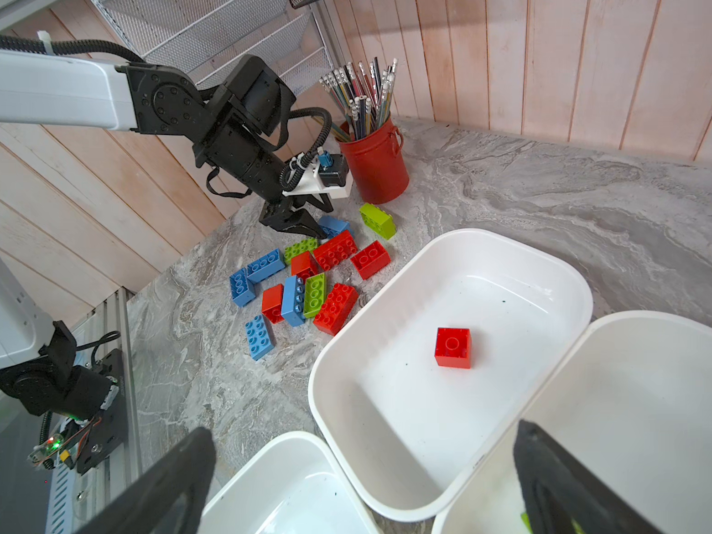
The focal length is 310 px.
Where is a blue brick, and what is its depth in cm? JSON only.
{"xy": [269, 265], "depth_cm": 51.5}
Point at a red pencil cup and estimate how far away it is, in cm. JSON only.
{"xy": [373, 154], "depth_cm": 47.4}
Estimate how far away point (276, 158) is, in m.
0.413
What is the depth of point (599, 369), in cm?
25.6
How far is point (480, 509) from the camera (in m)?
0.231
